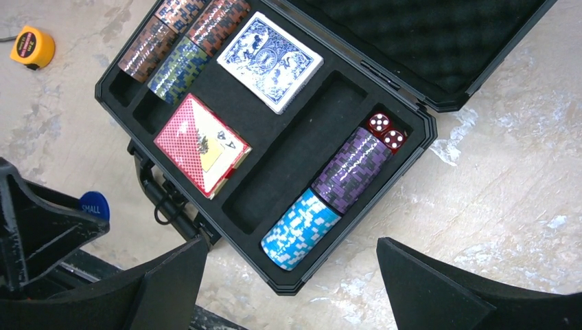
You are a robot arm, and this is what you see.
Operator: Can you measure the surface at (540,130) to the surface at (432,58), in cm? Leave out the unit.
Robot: 12.9
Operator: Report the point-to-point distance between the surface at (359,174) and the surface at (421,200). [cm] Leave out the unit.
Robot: 9.0
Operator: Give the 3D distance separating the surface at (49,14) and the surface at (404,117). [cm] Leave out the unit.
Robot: 55.7
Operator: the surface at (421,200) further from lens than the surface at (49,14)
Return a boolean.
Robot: False
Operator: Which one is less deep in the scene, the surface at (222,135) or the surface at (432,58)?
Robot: surface at (432,58)
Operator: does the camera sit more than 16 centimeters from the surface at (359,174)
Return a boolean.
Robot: True
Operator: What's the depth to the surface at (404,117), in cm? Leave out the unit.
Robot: 25.8
